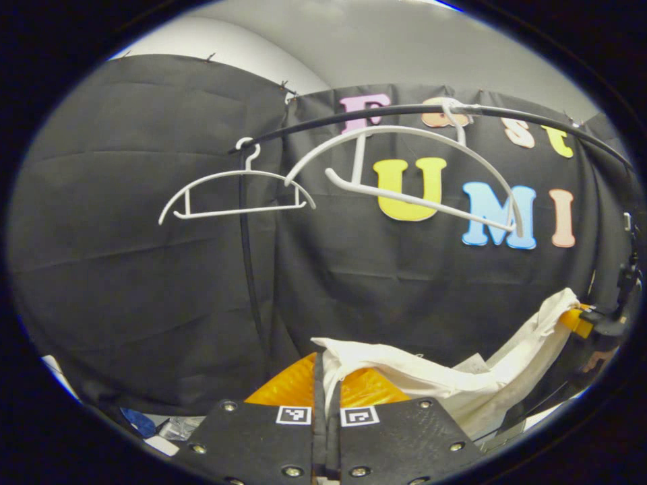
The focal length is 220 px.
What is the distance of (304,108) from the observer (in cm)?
108.6

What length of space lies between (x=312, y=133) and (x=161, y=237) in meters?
0.96

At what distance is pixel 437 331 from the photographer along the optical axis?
0.77 meters

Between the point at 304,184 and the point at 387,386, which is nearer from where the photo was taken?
the point at 387,386

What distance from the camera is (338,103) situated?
1.00 metres

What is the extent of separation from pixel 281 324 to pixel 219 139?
1068 millimetres

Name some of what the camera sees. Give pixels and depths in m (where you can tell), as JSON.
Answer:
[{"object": "black curved rail", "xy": [431, 108], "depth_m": 0.224}, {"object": "cream cotton garment", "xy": [434, 380]}]

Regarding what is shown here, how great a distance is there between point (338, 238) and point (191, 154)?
0.76 metres

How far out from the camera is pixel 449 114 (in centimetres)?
20.7

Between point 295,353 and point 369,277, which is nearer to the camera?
point 369,277

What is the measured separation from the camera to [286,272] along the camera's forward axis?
1.02 m

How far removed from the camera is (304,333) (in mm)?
1006

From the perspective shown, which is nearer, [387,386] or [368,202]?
[387,386]

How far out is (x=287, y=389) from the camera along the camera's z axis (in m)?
0.09

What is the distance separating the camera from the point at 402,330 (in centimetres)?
83.6

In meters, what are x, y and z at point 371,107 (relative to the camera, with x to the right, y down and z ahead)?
(0.255, -0.825, 0.921)

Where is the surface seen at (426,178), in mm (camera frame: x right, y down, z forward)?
(446, -317, 825)

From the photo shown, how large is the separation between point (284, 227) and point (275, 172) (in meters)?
0.36
